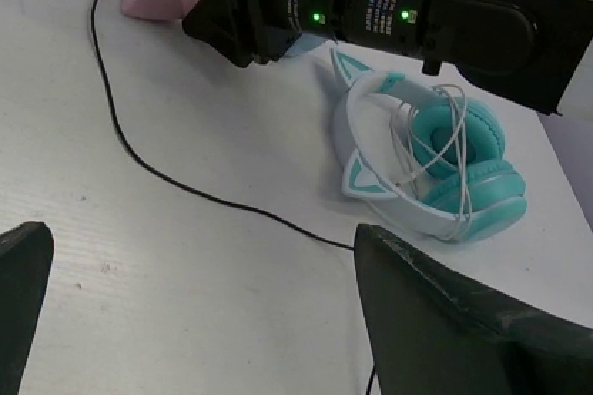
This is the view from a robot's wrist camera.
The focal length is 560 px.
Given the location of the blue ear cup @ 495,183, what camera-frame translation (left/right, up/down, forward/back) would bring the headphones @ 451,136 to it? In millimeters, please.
right by 20mm / down by 44mm / back by 46mm
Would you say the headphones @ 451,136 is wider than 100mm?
yes
